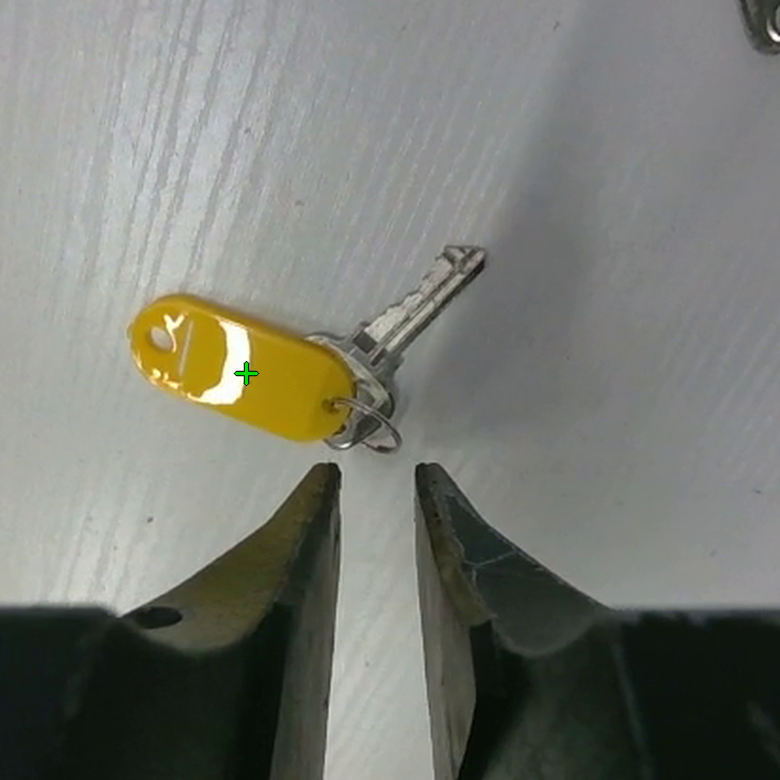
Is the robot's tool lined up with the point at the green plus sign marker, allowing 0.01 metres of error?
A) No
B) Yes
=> A
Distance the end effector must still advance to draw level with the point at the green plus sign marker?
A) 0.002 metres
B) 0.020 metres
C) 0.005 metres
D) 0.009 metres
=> B
